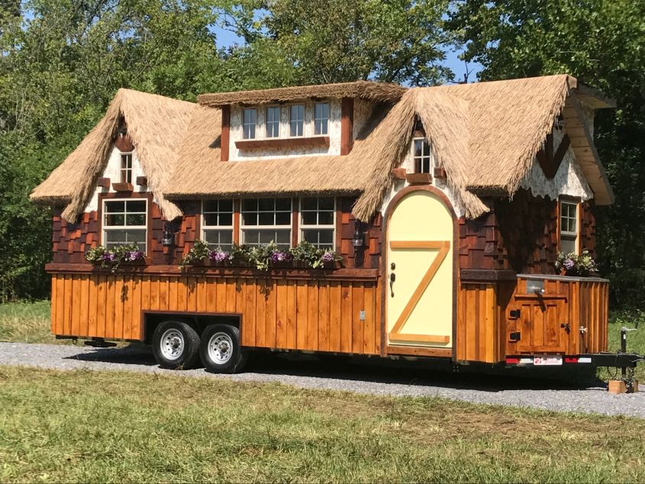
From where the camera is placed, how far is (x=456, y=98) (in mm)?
17625

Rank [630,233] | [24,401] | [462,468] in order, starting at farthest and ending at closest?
1. [630,233]
2. [24,401]
3. [462,468]

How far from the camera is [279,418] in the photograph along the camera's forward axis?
11656mm

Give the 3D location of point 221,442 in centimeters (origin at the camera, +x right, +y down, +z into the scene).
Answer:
(-96, 192, 992)

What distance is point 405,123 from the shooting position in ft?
54.9

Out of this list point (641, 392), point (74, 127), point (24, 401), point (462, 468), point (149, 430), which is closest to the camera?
point (462, 468)

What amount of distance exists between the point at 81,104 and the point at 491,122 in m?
32.1

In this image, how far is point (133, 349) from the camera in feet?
74.3

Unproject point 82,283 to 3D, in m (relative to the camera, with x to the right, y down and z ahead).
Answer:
(-4.54, 0.79, 19.62)

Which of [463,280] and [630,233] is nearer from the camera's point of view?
[463,280]

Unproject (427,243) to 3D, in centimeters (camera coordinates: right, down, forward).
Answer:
(165, 3, 1622)

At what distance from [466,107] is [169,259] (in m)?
5.96

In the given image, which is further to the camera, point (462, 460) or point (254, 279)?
point (254, 279)

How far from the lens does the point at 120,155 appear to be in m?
19.6

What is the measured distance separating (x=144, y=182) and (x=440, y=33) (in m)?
26.3

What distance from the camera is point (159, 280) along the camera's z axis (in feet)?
61.7

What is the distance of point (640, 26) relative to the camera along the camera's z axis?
1012 inches

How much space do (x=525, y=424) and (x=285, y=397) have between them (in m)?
3.44

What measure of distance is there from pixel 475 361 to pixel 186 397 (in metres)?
4.54

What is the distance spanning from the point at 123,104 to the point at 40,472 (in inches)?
472

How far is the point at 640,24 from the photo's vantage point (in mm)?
25781

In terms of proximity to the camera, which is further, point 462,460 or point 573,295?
point 573,295

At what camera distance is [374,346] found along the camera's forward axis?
1669 cm
